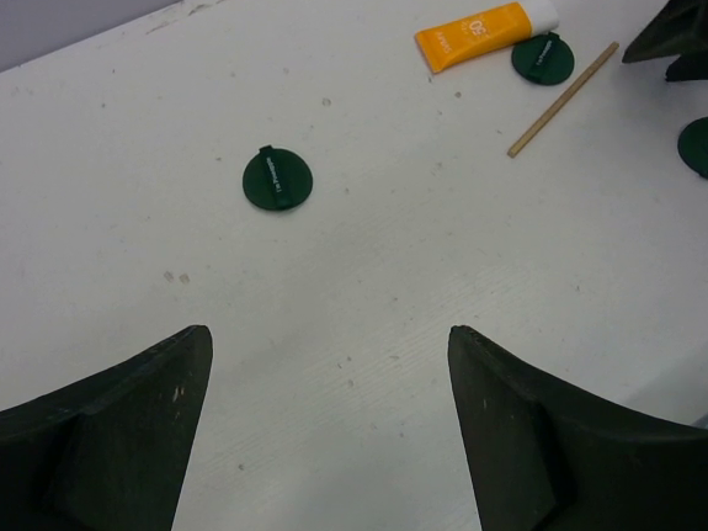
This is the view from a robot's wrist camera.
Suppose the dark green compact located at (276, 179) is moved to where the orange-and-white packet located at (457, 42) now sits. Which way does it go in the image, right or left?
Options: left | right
right
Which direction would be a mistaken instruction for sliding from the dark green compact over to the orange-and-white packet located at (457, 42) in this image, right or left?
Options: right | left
left
